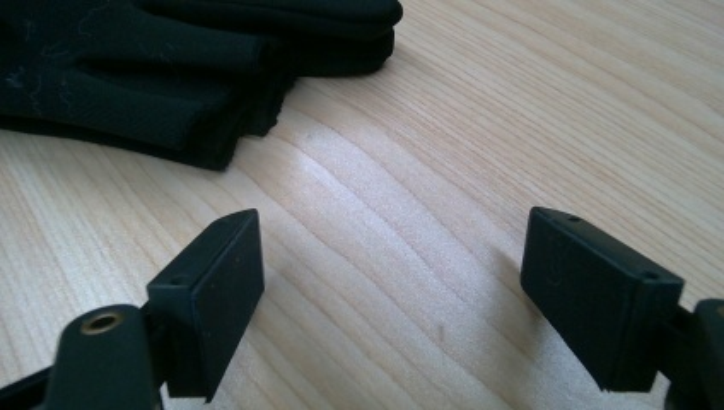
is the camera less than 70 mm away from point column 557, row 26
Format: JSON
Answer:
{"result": false}
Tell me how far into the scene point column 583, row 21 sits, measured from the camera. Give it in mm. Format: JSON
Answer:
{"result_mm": 164}
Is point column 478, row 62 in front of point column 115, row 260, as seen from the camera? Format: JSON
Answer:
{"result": false}
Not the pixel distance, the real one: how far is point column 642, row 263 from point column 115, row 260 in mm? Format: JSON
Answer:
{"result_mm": 127}
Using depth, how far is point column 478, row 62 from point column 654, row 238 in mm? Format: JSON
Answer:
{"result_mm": 88}
